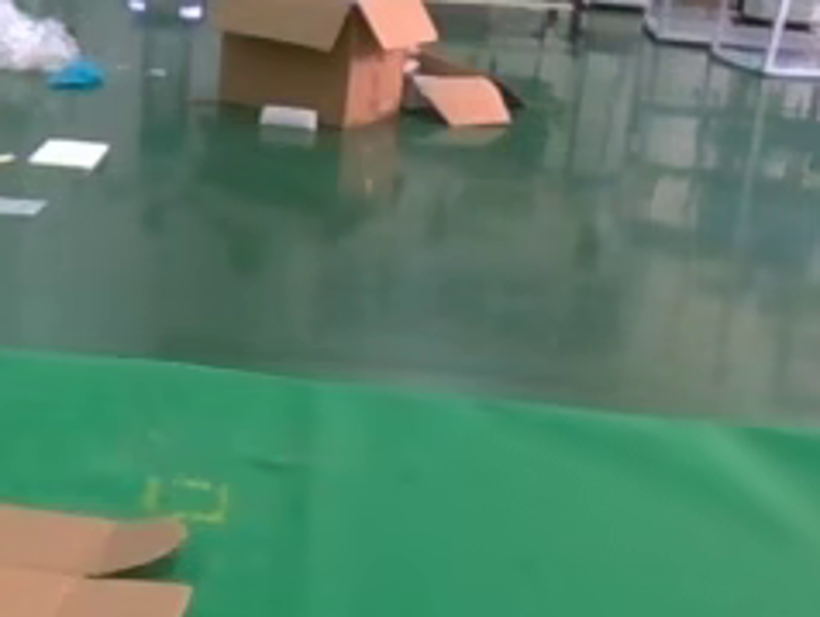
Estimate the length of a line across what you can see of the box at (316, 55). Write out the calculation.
Real size ≈ 56.8 cm
Edges: (221, 45), (406, 66)
Size in the image = sqrt((406 - 221)^2 + (66 - 45)^2) = 186 px
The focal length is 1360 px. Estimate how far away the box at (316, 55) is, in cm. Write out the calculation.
Depth = focal length * real size / size in the image = 1360 * 56.8 / 186 = 415.3 cm
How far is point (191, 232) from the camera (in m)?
3.213
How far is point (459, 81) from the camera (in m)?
4.299
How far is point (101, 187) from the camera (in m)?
3.472
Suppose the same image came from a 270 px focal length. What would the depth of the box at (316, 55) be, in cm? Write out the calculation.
Depth = focal length * real size / size in the image = 270 * 56.8 / 186 = 82.5 cm
